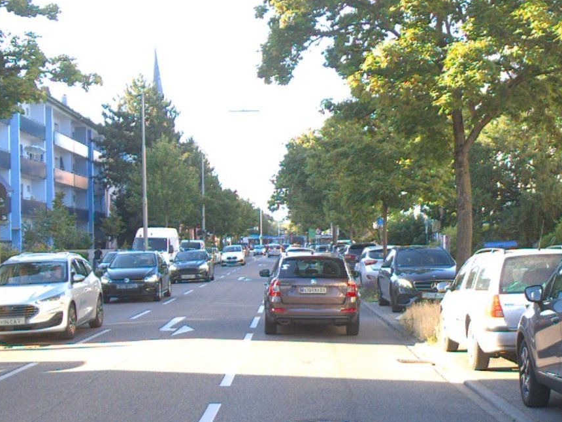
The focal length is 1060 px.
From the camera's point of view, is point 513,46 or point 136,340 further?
point 136,340

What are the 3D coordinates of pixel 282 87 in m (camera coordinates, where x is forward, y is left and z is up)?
(20.14, -0.04, 2.23)

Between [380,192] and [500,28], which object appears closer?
[500,28]

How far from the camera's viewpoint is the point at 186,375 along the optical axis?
12.8 meters

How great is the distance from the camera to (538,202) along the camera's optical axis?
3943 centimetres

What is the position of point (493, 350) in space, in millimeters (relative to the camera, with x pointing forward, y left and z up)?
(12673, -2571, -1604)

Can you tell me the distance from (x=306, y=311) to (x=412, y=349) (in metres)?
2.10

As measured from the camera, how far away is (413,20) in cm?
1745

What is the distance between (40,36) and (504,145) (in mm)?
20244

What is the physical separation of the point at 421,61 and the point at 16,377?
748 centimetres

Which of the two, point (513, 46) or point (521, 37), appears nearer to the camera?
point (513, 46)

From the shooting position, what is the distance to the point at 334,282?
18.0 m

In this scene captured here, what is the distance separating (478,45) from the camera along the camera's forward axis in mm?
15655

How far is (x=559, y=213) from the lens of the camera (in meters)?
41.7

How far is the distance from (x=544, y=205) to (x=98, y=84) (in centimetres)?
1978

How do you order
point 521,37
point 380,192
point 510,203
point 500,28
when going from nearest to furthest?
point 500,28, point 521,37, point 380,192, point 510,203

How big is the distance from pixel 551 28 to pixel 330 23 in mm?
5290

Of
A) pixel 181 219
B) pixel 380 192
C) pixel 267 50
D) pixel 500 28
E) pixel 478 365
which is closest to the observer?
pixel 478 365

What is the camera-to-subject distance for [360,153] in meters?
32.0

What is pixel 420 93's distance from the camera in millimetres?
17511

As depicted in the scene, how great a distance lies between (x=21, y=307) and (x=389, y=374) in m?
7.78

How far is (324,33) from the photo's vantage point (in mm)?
19186

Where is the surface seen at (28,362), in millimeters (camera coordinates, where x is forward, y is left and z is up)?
(15212, 3612, -2074)
